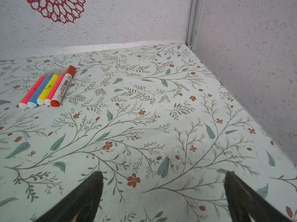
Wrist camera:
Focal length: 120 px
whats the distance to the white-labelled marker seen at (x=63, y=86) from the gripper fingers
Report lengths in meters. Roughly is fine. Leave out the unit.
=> 0.34
